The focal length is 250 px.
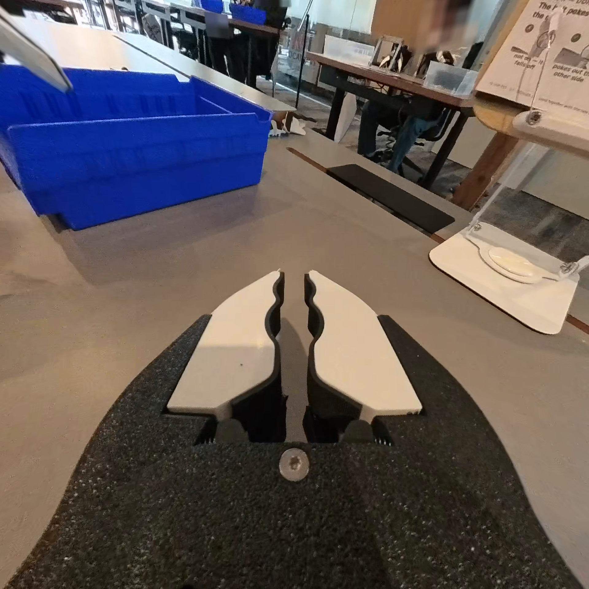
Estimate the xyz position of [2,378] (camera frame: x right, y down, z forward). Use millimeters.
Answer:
(-198, 57, 168)

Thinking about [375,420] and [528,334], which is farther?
[528,334]

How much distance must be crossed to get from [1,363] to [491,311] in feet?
1.512

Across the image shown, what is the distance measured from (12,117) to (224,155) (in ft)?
0.869

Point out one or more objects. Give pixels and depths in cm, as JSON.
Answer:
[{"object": "black mat", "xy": [392, 197], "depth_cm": 47.3}, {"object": "grey table", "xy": [159, 286], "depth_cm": 24.1}]

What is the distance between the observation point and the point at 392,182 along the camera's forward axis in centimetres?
52.5

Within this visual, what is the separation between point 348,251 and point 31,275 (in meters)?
0.333

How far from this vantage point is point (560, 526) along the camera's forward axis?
0.532 feet

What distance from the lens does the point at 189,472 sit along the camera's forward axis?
4.7 centimetres

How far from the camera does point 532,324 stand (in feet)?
0.941

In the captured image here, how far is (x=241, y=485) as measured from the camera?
45mm

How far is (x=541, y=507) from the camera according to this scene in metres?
0.168

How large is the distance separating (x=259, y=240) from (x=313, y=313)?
0.775ft

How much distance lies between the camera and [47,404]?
0.531 ft

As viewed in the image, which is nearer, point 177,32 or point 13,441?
point 13,441

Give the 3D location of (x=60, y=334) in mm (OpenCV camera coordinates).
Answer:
(-184, 31, 194)

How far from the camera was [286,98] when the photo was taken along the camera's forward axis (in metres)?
4.004

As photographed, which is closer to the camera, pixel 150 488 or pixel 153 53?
pixel 150 488
